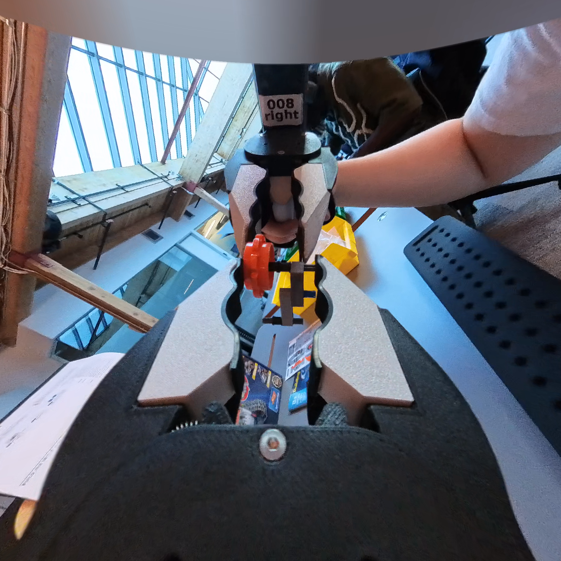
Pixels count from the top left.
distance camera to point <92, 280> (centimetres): 450.2
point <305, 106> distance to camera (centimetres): 21.5
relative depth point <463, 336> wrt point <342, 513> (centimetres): 26.0
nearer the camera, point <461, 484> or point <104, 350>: point <461, 484>
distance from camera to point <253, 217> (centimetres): 17.8
